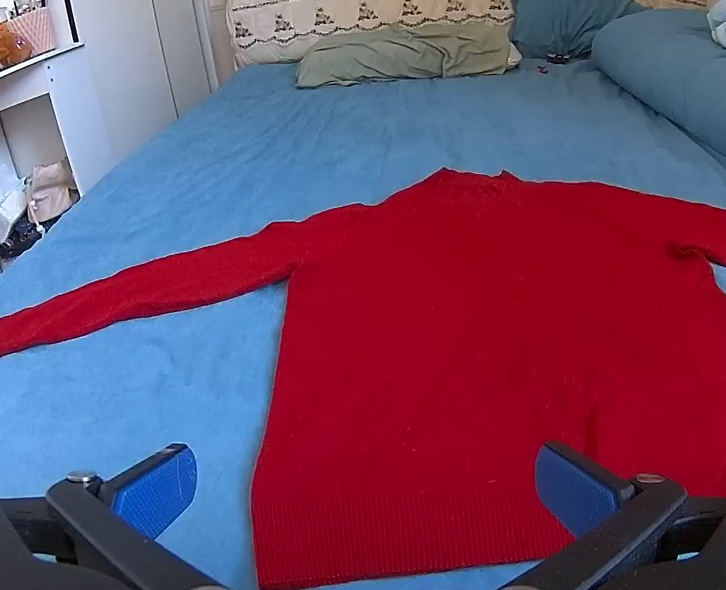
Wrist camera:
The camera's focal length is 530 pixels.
At what distance from the camera does the green pillow @ (408,58) appear, in centimetres? Just the number.
133.3

How far is the bed @ (172,170) from where the picture was taken, in centimetres? Just the number.
88.9

Given 73 cm, is point (201,524) nearer the camera than that? (yes/no)
Yes

